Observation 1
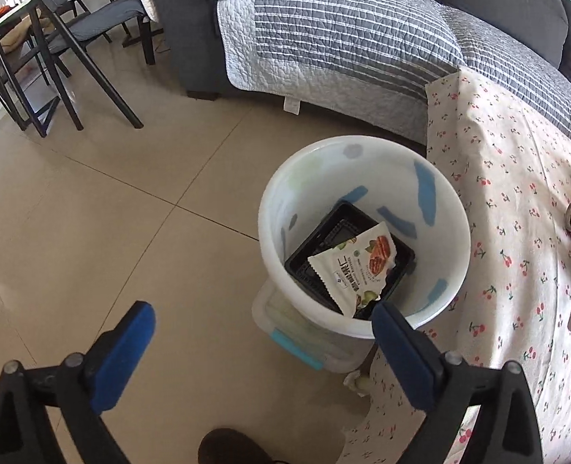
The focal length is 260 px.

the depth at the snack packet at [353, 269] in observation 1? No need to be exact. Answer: I'd say 259 millimetres.
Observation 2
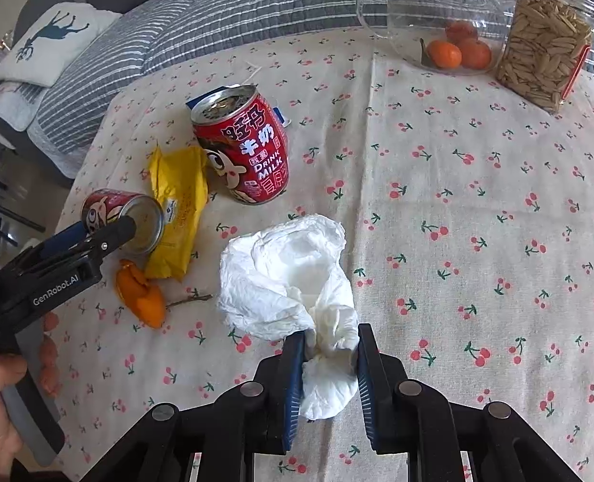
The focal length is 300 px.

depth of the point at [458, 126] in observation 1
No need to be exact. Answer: It's about 279 millimetres away.
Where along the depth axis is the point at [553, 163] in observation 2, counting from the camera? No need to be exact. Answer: The point at [553, 163] in observation 2 sits about 181 millimetres away.
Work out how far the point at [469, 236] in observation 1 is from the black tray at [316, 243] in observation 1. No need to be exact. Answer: ~177 millimetres
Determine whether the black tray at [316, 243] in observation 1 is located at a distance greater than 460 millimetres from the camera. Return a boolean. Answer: false
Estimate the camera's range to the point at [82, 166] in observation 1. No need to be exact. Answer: 669 millimetres, roughly.
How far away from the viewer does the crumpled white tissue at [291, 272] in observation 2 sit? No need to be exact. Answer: 118 millimetres, roughly.
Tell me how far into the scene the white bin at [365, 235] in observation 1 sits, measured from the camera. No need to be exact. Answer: 271 millimetres.
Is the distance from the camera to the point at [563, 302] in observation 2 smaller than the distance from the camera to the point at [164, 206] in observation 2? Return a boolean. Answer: true
